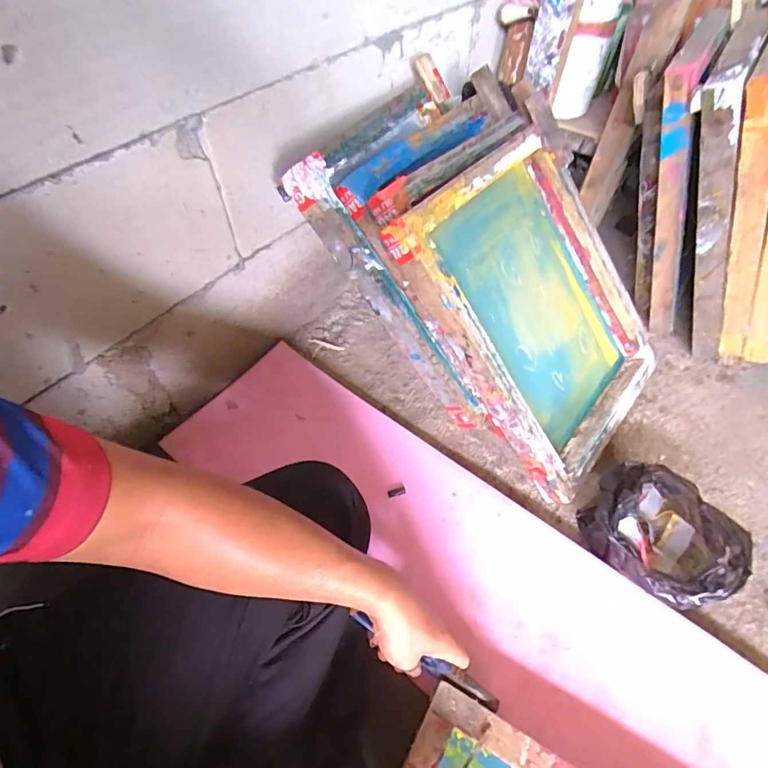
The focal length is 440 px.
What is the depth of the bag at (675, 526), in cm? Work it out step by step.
Edge pixels: (598, 483), (744, 586)
Real size ≈ 23.4 cm
Size in the image = √((744 - 598)² + (586 - 483)²) = 179 px
Depth = focal length · real size / size in the image = 440 · 23.4 / 179 = 57.5 cm
